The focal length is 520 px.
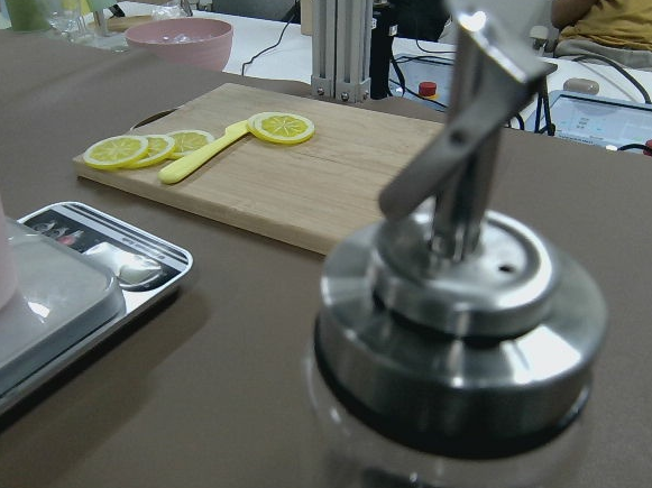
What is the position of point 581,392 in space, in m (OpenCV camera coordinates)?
(0.080, 0.046, 0.162)

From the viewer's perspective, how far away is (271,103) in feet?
1.894

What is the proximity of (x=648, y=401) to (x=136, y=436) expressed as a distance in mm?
265

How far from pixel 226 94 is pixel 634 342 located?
0.479 meters

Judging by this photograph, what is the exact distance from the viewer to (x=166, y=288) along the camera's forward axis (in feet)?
1.042

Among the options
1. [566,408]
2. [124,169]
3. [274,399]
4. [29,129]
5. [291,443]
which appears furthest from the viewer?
[29,129]

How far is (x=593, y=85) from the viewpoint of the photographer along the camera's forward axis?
3.046 ft

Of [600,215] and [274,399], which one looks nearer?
[274,399]

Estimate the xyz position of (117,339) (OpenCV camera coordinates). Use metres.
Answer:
(-0.126, 0.057, 0.310)

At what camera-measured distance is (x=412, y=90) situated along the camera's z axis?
2.881 ft

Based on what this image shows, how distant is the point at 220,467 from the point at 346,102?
46.4 centimetres

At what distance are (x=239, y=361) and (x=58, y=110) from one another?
1.536ft

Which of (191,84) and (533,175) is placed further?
(191,84)

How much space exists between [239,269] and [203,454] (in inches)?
5.68

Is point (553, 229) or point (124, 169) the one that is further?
point (124, 169)

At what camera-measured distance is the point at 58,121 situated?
58.4 centimetres

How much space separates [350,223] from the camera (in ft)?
1.256

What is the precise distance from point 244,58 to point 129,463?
1.033m

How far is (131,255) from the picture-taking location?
34.3cm

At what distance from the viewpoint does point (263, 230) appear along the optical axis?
0.394 m

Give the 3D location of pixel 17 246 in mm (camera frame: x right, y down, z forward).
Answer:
(-194, 1, 323)

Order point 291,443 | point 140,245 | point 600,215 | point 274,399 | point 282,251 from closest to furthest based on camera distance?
point 291,443 → point 274,399 → point 140,245 → point 282,251 → point 600,215

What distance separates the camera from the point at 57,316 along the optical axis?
27.2 cm
